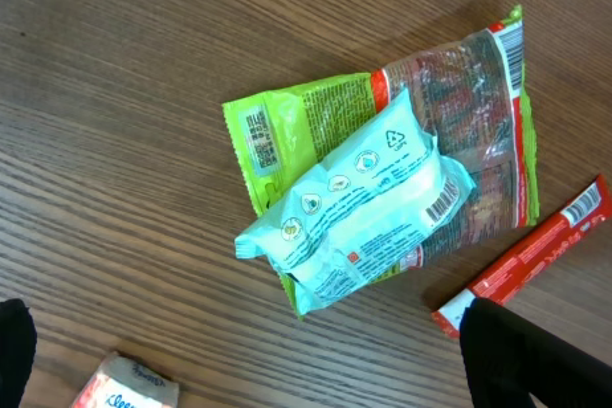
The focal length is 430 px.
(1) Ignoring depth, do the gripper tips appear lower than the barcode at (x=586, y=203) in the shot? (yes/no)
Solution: Yes
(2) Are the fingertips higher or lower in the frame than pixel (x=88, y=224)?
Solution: Lower
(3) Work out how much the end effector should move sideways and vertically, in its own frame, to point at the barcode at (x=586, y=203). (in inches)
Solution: right: 9.1, down: 3.0
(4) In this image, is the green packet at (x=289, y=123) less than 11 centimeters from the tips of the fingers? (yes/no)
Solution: No
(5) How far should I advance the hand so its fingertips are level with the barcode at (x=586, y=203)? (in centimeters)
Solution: 18.4
